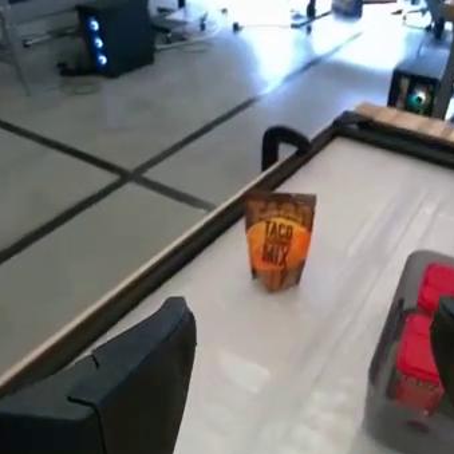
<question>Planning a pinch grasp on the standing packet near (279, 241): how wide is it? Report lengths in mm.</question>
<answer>77 mm, roughly.</answer>
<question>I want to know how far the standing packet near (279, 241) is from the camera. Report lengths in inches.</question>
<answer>About 20.2 in from the camera.</answer>
